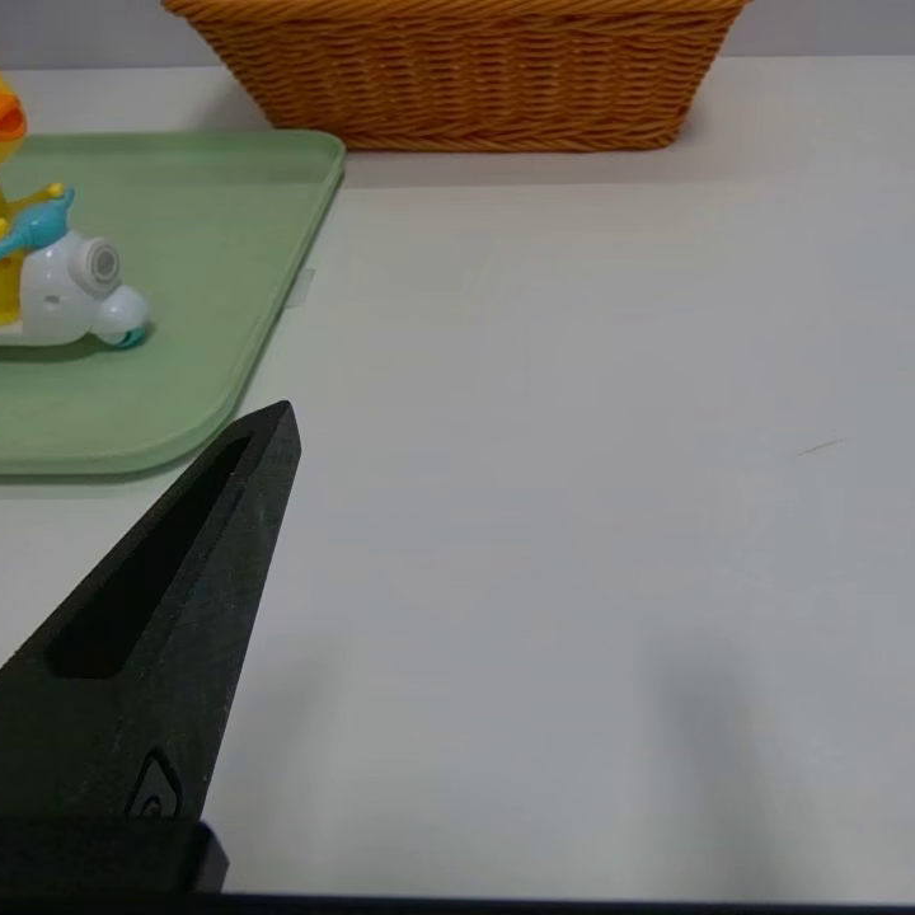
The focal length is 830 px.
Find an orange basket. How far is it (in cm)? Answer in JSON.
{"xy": [404, 74], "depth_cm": 41.5}
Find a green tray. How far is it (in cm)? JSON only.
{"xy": [206, 201], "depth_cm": 41.0}
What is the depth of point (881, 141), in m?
0.456
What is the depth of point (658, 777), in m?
0.190
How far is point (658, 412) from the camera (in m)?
0.286
